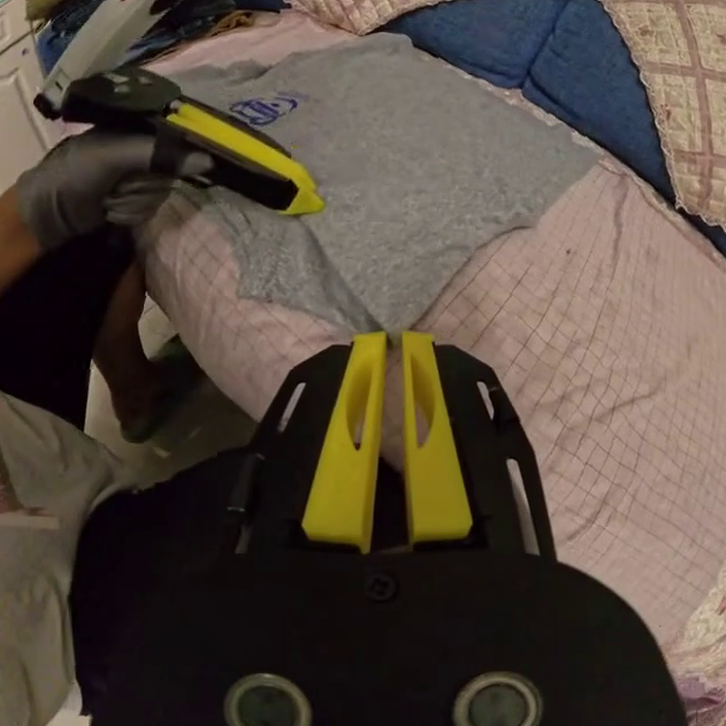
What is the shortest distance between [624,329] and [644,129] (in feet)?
1.532

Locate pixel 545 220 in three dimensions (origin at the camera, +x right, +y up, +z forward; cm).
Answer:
(23.9, 18.9, 35.5)

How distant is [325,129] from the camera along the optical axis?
382mm

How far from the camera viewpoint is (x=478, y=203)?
0.347m

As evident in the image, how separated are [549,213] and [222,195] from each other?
421 millimetres

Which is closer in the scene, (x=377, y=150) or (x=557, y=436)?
(x=557, y=436)

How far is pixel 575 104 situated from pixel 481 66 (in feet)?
0.782

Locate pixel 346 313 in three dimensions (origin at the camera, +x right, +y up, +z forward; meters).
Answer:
(-0.015, 0.044, 0.288)

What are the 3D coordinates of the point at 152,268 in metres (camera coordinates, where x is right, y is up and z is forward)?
(-0.292, 0.122, 0.383)

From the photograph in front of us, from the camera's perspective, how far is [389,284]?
11.67 inches

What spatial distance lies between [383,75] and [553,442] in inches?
26.15

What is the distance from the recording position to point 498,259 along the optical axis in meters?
0.320

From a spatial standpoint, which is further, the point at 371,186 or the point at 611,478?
the point at 371,186

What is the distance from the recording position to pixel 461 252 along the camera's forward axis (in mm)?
316

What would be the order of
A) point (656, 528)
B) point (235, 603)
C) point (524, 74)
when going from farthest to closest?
point (524, 74), point (656, 528), point (235, 603)

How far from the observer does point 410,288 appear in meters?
0.296

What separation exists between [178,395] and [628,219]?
3.580 feet

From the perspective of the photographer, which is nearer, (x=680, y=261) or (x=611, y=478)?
(x=611, y=478)

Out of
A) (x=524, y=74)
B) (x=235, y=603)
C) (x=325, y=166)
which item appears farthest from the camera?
(x=524, y=74)

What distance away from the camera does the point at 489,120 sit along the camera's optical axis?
42.5 cm

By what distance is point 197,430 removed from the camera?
840 mm

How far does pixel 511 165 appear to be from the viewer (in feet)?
1.262

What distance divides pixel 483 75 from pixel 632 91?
1.137 ft
